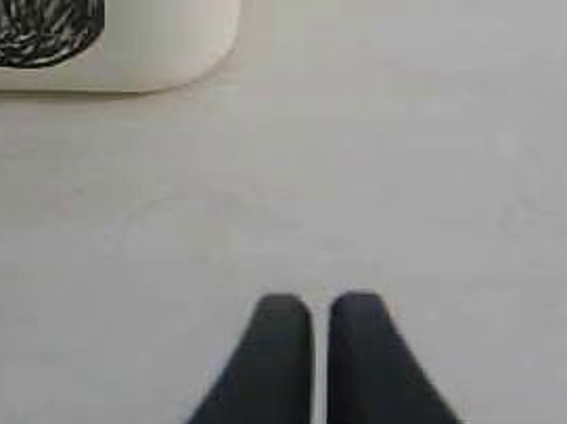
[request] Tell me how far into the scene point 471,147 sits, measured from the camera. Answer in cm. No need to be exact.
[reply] 43 centimetres
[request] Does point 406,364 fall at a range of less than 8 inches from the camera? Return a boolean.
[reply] true
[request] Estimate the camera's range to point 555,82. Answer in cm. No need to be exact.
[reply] 47 centimetres
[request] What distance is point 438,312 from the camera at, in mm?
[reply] 361 millimetres
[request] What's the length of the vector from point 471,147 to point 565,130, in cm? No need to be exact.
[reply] 4 centimetres
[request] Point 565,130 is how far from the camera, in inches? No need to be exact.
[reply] 17 inches
